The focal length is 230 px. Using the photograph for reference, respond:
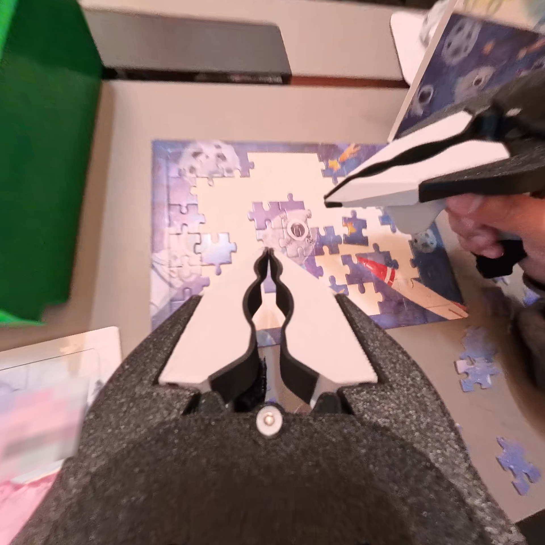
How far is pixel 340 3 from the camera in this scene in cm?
35.4

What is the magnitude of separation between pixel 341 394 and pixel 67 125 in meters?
0.264

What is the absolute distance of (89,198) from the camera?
8.15 inches

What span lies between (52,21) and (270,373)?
0.308 m

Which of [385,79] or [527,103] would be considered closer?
[527,103]

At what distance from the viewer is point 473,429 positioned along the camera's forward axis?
201mm

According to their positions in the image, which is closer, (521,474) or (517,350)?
(521,474)

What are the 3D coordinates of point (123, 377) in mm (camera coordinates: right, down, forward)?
(-42, 30, 64)

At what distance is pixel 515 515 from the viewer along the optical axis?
7.34 inches

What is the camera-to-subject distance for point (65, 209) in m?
0.178

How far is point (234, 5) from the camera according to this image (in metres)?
0.313

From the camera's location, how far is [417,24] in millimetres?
363

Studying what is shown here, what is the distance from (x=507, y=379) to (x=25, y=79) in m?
0.442

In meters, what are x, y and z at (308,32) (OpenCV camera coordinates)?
(0.051, -0.337, 0.322)

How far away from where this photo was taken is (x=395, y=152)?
160 mm

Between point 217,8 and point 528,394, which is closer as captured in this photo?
point 528,394

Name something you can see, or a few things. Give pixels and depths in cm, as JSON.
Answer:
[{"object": "puzzle box lid", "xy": [471, 73], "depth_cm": 23.4}, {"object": "green box", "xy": [44, 147], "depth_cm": 15.4}, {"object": "blue space-themed jigsaw puzzle", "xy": [182, 206], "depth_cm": 21.9}]

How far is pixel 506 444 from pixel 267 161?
0.348m
